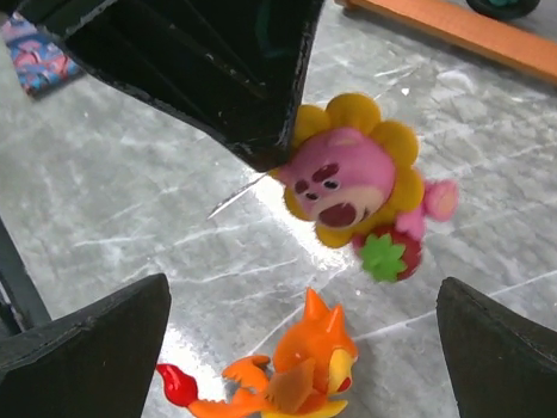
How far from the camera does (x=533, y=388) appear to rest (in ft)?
0.25

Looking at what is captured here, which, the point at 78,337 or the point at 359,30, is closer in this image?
the point at 78,337

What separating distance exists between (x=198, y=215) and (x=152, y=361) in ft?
0.51

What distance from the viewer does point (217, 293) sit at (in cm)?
26.4

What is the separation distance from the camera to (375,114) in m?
0.15

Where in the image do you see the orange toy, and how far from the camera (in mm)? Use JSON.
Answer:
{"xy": [290, 386], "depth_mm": 182}

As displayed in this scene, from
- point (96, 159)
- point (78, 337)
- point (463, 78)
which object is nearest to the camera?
point (78, 337)

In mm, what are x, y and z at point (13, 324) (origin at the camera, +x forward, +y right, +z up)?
(280, -154, -67)

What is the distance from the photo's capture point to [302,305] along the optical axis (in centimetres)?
25.3

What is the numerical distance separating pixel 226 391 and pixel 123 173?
154mm

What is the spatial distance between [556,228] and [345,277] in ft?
0.39

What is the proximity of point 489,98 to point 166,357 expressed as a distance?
9.68 inches

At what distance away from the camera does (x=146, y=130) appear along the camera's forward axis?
1.059ft

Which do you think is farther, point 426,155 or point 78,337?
point 426,155

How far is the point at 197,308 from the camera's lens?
0.26 metres

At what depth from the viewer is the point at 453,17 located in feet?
0.94

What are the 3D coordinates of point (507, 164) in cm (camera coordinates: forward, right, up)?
(26.6, 13.4, 2.6)

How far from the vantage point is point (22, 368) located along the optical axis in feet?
0.26
